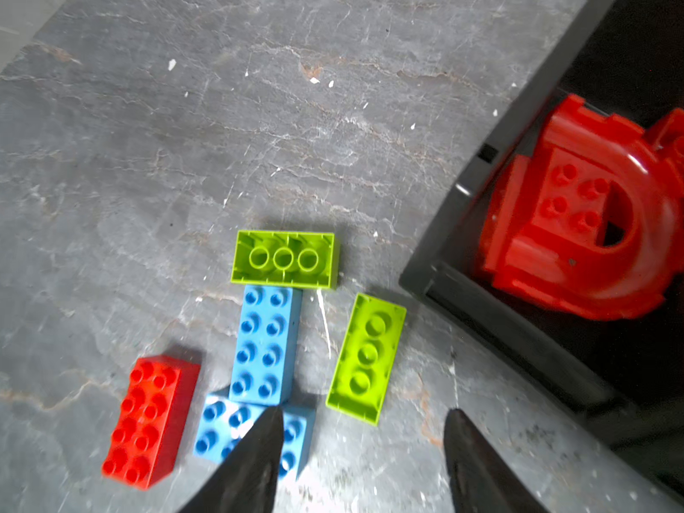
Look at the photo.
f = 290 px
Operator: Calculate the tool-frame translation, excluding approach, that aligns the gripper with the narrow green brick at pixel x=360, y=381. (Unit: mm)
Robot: 1 left, then 53 down
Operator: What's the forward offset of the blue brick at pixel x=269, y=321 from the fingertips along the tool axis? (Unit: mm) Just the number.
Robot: 74
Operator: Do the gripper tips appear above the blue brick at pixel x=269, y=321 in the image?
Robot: Nope
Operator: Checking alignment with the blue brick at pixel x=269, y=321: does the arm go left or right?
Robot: left
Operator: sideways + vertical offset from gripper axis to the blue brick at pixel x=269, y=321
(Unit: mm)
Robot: 55 left, then 21 down
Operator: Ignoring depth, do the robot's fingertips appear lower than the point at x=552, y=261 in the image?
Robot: Yep
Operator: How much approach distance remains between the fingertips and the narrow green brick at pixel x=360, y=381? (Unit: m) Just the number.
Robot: 0.060
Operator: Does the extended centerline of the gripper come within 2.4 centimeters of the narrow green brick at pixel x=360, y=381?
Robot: Nope
